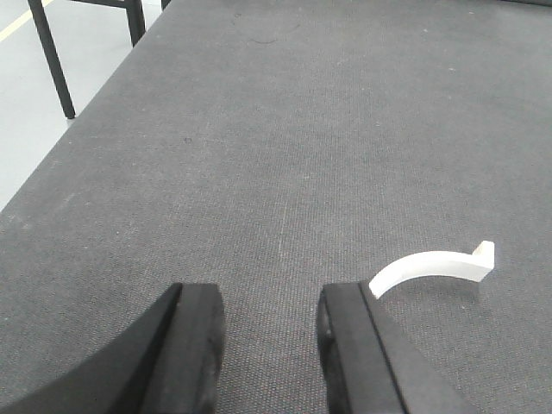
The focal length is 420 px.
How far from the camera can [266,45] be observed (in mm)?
608

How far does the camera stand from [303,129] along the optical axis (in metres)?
0.468

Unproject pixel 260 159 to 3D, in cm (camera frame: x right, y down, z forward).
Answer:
(-0.4, -3.0, 43.0)

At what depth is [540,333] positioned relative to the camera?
309 millimetres

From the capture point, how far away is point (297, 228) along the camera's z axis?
0.367 meters

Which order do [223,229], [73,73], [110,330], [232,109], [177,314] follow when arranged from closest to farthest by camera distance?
[177,314]
[110,330]
[223,229]
[232,109]
[73,73]

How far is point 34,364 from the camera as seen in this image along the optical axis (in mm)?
274

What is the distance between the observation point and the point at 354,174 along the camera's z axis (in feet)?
1.379

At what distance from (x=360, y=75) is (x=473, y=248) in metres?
0.284

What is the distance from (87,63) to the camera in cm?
208.4

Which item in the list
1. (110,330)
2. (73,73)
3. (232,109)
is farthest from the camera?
(73,73)

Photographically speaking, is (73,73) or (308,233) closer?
(308,233)

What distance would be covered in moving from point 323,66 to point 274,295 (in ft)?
1.170

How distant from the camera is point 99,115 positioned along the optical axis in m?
0.472

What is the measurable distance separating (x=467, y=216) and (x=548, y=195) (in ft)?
0.311

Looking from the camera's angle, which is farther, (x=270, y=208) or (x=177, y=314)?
(x=270, y=208)

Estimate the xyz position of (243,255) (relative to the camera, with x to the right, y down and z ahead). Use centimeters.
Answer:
(-1.6, 5.4, 34.4)

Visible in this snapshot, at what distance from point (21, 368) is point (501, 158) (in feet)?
1.517

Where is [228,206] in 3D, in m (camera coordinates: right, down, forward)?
(-0.031, 0.016, 0.381)

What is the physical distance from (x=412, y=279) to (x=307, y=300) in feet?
0.282

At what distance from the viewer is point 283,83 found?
53.7 centimetres

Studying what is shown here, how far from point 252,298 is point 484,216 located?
22.7cm

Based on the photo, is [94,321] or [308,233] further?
[308,233]
